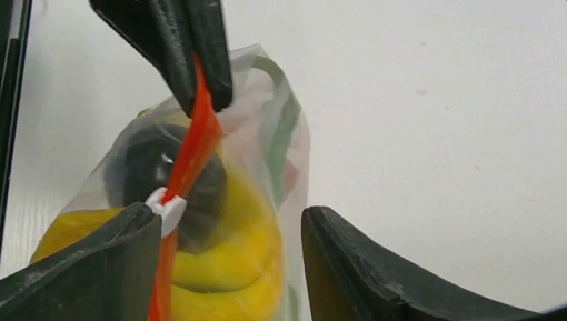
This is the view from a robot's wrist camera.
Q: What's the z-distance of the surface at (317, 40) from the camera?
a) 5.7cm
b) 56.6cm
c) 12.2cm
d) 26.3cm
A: b
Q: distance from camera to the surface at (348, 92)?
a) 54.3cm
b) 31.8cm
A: a
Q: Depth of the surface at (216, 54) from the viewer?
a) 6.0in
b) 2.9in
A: a
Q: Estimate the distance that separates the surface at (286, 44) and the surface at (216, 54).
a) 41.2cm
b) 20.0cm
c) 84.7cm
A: a
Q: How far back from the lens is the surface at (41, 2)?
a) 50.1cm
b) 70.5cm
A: a
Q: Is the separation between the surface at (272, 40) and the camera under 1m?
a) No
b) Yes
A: b
